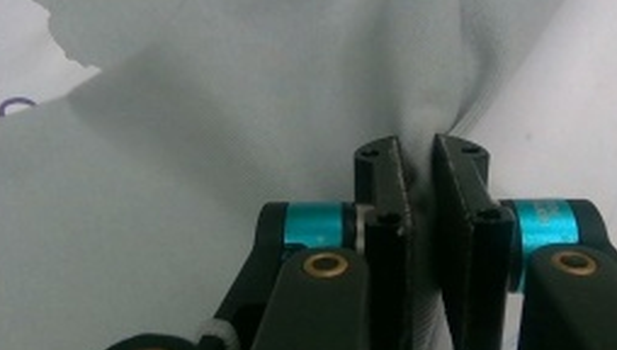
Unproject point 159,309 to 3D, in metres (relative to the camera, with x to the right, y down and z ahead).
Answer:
(-0.028, 0.025, 0.102)

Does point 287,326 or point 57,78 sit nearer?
point 287,326

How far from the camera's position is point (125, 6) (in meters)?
0.16

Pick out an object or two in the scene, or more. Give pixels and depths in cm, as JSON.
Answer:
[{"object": "shirt", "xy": [214, 78], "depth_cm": 12.8}]

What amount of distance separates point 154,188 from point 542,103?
94 millimetres

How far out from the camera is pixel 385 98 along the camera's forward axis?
0.12 meters

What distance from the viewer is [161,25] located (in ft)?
0.48

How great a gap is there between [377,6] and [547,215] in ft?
0.24

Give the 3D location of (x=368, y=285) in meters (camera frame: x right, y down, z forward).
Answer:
(0.008, 0.015, 0.069)

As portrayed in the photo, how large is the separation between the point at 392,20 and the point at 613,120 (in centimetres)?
6.0

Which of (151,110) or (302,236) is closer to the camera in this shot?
(302,236)

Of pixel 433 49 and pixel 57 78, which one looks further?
pixel 57 78

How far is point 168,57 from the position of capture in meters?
0.13

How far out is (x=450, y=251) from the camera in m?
0.09

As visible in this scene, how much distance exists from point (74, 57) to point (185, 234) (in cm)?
7.1

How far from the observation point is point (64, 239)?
0.11 meters

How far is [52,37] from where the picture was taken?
0.510ft

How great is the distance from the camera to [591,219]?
79mm
